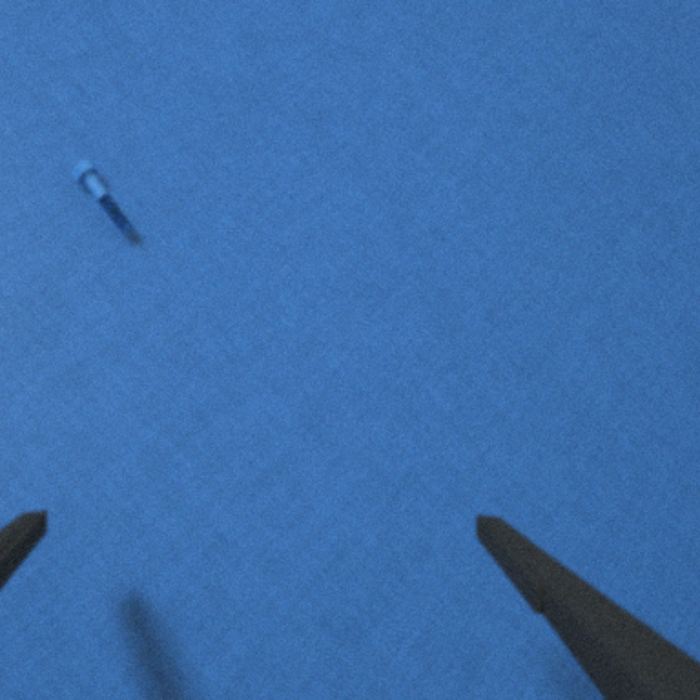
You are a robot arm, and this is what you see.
Prompt: Across and up/down, how far is the surface at (409, 141) from where the TCP is pointing in m? Use a full sentence.
Response: Aiming the tool tip at the surface at (409, 141) without moving forward requires 0.05 meters to the right and 0.10 meters up.

Prompt: How far is the bolt located at (101, 194) beyond where the jaws currently end, along the gripper axis in m? Use a full sentence.
Response: The axial distance from the jaws to the bolt located at (101, 194) is 0.06 meters.

Prompt: Which way should the end effector shift to line up with the bolt located at (101, 194), left or right? Use a full sentence.
Response: The bolt located at (101, 194) lies to the gripper's left.

Prompt: Check the distance from my fingertips to the surface at (648, 456). In m, please. Use a full sentence.
Response: Distance from the claw tips to the surface at (648, 456) is estimated at 0.14 meters.

Prompt: Report the horizontal and vertical correction that brings the gripper in line with the surface at (352, 155). In m, please. Use a full sentence.
Response: In the plane perpendicular to the gripper's axis, the tool must move to align with the surface at (352, 155) by 0.03 meters to the right and 0.09 meters up.

